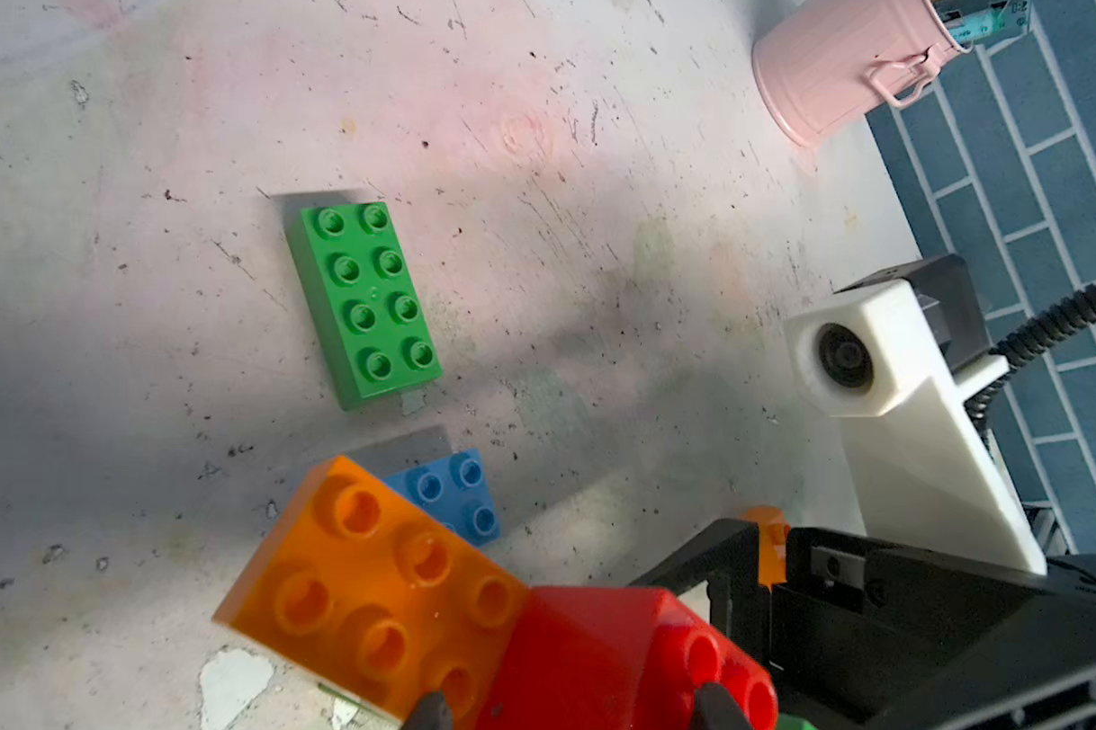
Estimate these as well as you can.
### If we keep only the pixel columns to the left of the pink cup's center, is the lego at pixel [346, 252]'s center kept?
yes

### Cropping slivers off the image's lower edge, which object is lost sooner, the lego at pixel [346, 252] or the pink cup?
the lego

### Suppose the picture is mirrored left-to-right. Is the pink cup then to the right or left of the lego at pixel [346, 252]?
left

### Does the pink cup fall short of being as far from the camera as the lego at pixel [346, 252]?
no

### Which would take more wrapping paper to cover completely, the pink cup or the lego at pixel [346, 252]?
the pink cup

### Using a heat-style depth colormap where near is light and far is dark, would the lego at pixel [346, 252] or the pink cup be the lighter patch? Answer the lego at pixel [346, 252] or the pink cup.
the lego

